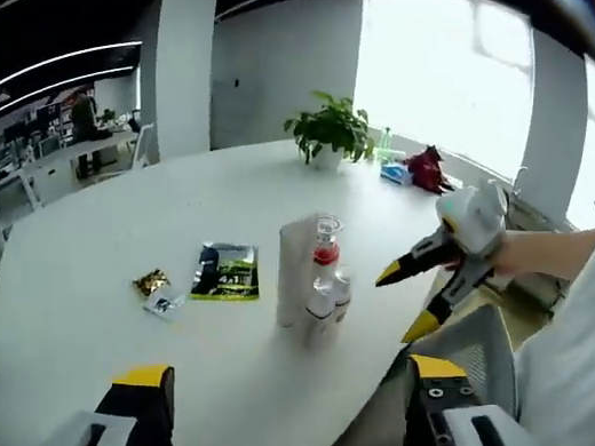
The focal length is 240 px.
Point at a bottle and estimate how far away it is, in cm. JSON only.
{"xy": [320, 300], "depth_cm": 26.2}
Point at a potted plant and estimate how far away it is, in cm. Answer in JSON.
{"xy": [328, 134], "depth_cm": 89.4}
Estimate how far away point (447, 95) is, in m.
1.456
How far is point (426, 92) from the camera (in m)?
1.586
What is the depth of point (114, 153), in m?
3.240
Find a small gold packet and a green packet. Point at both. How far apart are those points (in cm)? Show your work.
Small gold packet: pixel (153, 280), depth ~ 40.7 cm
Green packet: pixel (224, 277), depth ~ 42.9 cm
Difference in the image plane ~ 13.7 cm
Depth difference = 42.9 - 40.7 = 2.2 cm
Total distance = sqrt(difference in the image plane**2 + depth difference**2) = sqrt(13.7**2 + 2.2**2) = 13.9 cm
